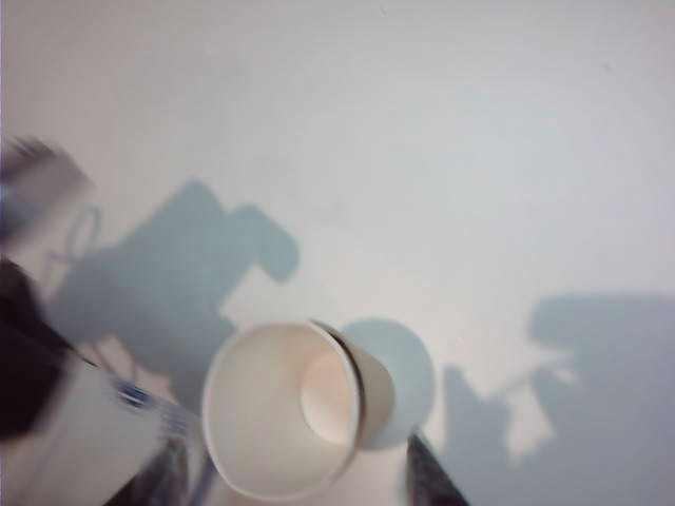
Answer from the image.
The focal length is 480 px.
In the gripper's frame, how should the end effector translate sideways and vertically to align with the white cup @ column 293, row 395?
2.4cm to the left; 14.2cm down.
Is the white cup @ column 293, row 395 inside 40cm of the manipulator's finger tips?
Yes.
